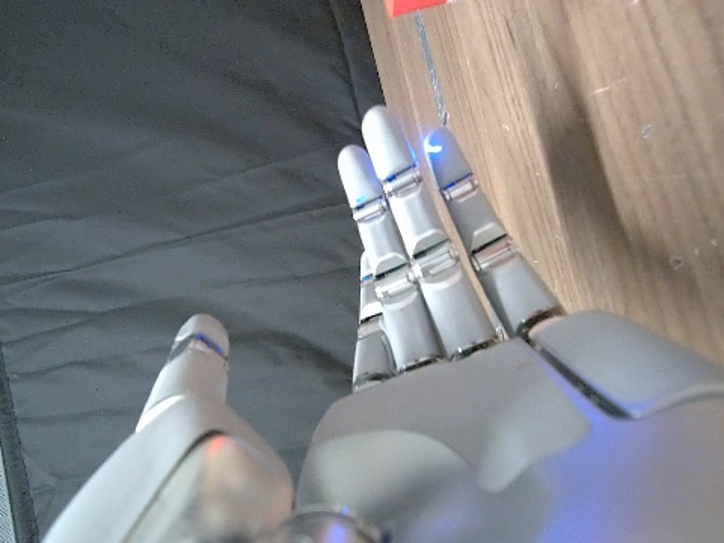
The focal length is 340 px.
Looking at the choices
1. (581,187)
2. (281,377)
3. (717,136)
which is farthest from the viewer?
(281,377)

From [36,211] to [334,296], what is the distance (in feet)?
1.893

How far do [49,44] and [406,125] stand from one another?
0.707 metres

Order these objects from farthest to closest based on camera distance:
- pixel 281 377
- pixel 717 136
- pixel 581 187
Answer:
pixel 281 377 → pixel 581 187 → pixel 717 136

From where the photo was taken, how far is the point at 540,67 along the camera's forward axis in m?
0.168

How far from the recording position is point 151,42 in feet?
2.136

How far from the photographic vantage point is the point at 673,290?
0.396 feet

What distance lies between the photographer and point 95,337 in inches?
25.06

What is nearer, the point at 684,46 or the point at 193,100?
the point at 684,46

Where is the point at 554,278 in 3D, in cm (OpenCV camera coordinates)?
(11.5, 0.4, 19.6)

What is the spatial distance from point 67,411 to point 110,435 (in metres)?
0.092

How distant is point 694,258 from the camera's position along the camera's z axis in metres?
0.110

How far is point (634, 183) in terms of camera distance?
0.419 ft

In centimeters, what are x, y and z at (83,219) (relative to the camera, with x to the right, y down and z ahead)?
(-51.7, -8.8, 64.5)

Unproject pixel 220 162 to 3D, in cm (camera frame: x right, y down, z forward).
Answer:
(-25.8, -18.4, 63.2)

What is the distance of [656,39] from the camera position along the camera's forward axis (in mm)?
108

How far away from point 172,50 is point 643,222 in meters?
0.783

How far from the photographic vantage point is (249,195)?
62.6cm

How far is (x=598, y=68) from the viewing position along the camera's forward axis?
0.440 feet

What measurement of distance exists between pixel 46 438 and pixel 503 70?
0.887 m

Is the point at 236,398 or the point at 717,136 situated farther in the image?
the point at 236,398

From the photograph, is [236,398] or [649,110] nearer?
[649,110]

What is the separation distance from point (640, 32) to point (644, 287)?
0.282ft
